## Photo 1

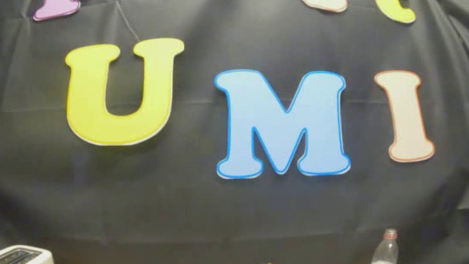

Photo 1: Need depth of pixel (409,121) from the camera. About 77.6 cm
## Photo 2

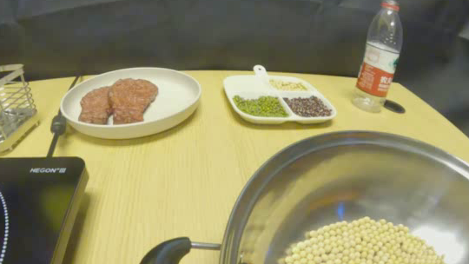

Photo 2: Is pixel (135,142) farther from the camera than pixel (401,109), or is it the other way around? Pixel (401,109)
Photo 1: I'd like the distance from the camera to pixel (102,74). About 69.9 cm
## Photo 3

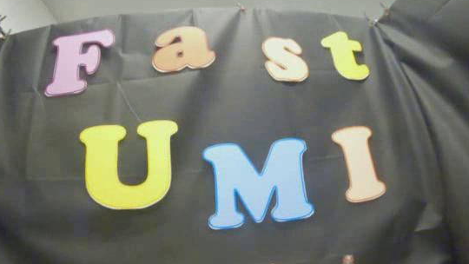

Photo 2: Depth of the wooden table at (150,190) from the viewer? About 26.4 cm
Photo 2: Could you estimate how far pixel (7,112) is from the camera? About 28.7 cm
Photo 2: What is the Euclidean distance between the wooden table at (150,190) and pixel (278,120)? About 19.8 cm
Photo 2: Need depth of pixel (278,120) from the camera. About 37.2 cm
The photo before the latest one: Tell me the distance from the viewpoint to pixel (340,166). About 22.1 cm
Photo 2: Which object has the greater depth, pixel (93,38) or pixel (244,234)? Pixel (93,38)
